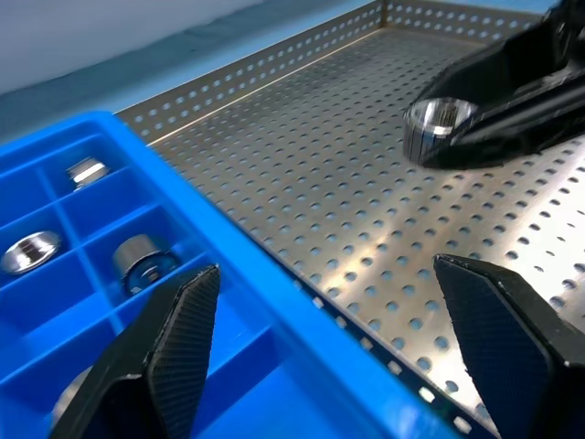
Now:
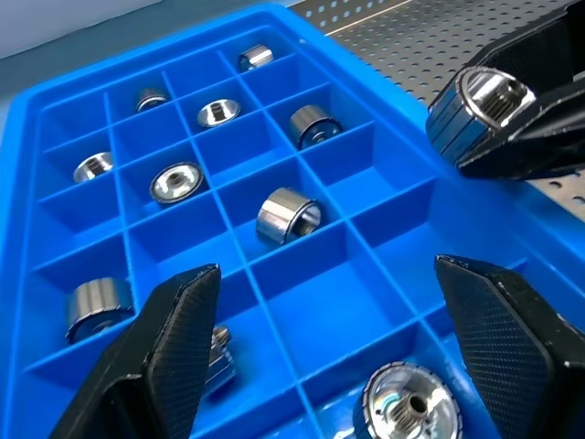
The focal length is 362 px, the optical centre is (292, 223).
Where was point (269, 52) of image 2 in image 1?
[99, 166]
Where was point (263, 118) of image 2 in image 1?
[88, 251]
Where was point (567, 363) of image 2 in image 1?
on the gripper
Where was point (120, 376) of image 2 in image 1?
on the gripper
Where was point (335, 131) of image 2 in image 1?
[173, 255]
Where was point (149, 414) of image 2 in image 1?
on the gripper
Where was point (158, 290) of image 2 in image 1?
on the gripper
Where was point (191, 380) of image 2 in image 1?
on the gripper
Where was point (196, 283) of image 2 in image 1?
on the gripper
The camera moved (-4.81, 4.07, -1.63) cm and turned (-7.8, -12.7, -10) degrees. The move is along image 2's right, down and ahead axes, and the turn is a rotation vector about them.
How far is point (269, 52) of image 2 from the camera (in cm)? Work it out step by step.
Match in image 1: (99, 166)
Lens distortion: small
Corrected for the turn = (99, 166) rotated by (7.8, 12.7, 10) degrees = (203, 96)
Parallax in x = 203 - 269 = -66 px
Pixels from centre = 203 - 292 = -89 px
Depth = (focal length × move right - pixels from centre × move ahead) / parallax = (362 × (-4.81) - (-89) × (-1.63)) / (-66) = (-1741.22 - 145.07) / (-66) = -1886.29 / (-66) = 28.6 cm
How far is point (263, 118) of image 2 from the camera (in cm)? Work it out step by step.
Match in image 1: (88, 251)
Lens distortion: small
Corrected for the turn = (88, 251) rotated by (7.8, 12.7, 10) degrees = (185, 175)
Parallax in x = 185 - 263 = -78 px
Pixels from centre = 185 - 292 = -107 px
Depth = (focal length × move right - pixels from centre × move ahead) / parallax = (362 × (-4.81) - (-107) × (-1.63)) / (-78) = (-1741.22 - 174.41) / (-78) = -1915.63 / (-78) = 24.6 cm
